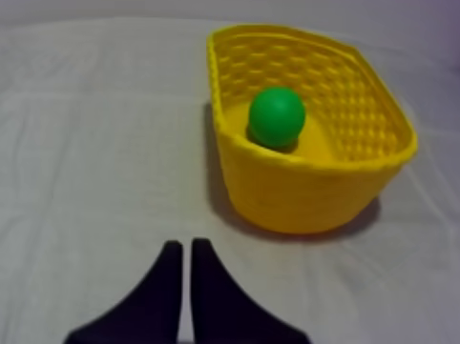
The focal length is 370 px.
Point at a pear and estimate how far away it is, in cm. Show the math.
Location: (276, 115)
Opposite edges: (249, 108), (303, 126)
Apparent span = √((303 − 249)² + (126 − 108)²) = 57 px
True span ≈ 5.8 cm
Distance = focal length × true span ÷ apparent span = 370 × 5.8 ÷ 57 = 37.6 cm
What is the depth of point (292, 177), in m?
0.252
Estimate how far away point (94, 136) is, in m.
0.384
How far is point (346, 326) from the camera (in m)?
0.261
